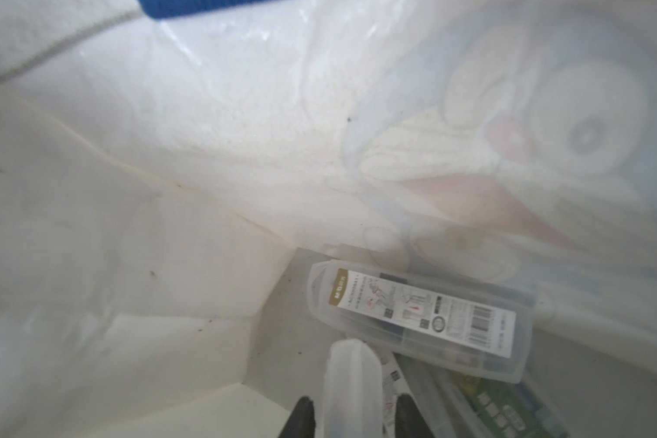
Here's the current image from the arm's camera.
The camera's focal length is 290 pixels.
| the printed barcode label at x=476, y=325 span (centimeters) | 11 |
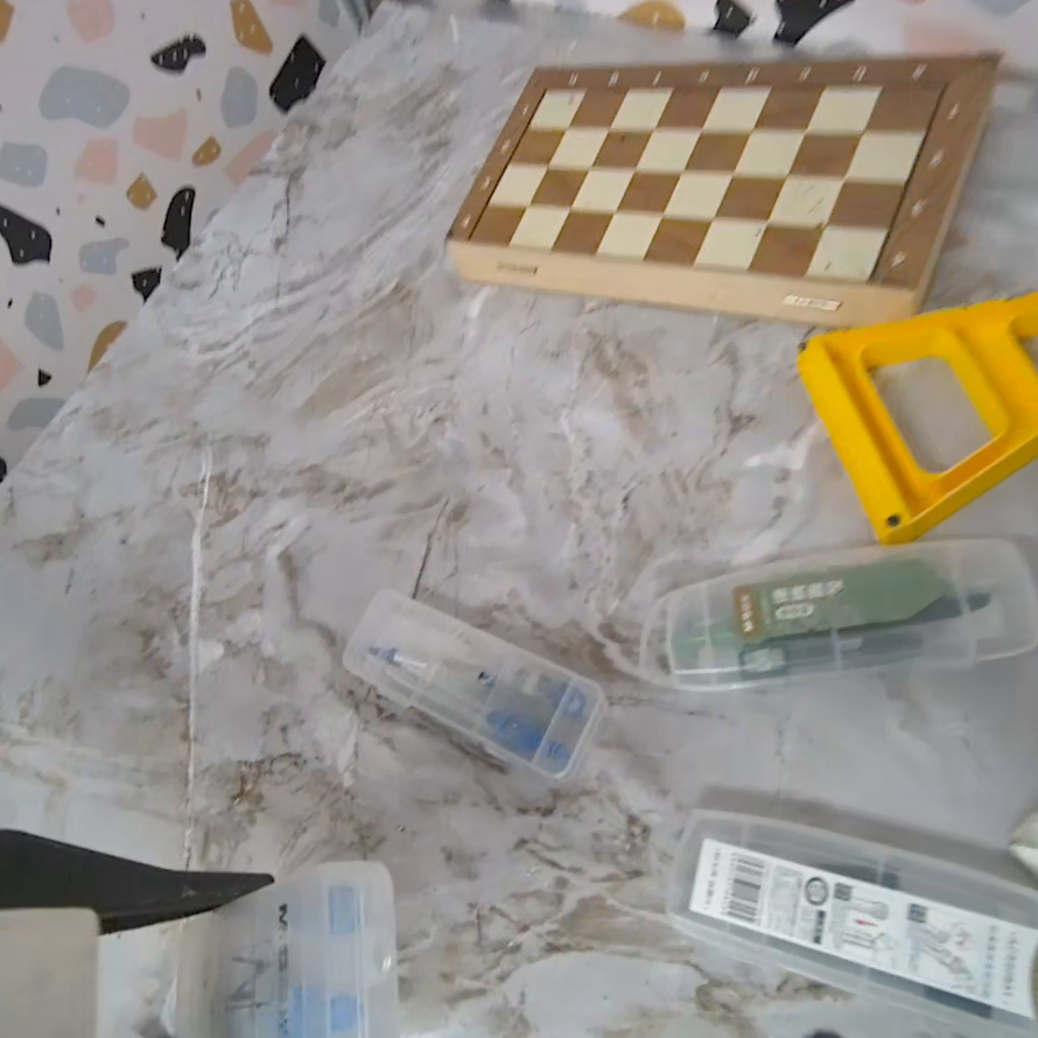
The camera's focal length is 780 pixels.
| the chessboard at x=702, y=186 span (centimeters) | 24 |
